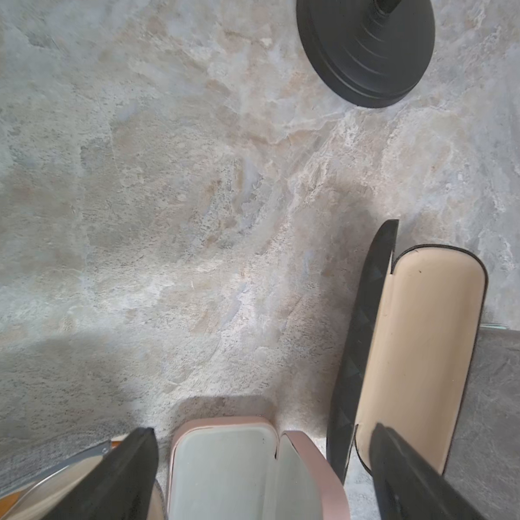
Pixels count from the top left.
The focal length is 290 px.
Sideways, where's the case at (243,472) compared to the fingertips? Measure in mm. left 14 millimetres
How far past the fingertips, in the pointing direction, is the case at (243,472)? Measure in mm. ~55 millimetres
